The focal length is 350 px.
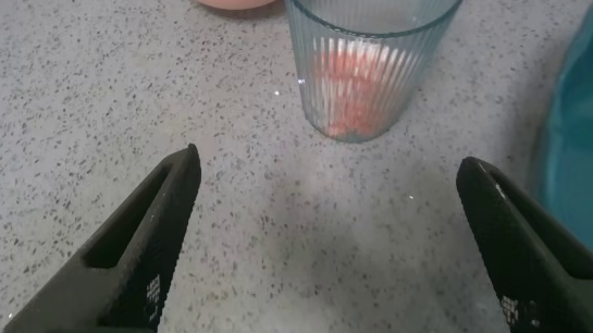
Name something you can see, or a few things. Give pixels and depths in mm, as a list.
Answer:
- cup (372,46): 148 mm
- solid (350,89): 180 mm

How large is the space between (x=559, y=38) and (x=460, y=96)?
9.9 cm

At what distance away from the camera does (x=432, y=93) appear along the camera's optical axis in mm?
256

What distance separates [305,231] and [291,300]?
0.138ft

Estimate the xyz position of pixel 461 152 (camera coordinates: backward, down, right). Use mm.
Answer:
(-235, -9, 111)

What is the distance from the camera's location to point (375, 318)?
0.644 feet

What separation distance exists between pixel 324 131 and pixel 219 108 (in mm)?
80

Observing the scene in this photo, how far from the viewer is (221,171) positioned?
0.239m

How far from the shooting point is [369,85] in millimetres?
175

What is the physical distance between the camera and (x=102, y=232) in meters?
0.084

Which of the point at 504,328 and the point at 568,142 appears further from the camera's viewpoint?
the point at 568,142

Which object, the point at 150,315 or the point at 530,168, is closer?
the point at 150,315

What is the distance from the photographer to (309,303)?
0.201 m

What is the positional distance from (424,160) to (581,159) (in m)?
0.102

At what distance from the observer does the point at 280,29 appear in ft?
0.943

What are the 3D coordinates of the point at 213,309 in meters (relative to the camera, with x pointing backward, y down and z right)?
(-0.203, 0.083, -0.048)

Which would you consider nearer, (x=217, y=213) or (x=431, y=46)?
(x=431, y=46)

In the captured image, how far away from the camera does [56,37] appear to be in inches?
11.63
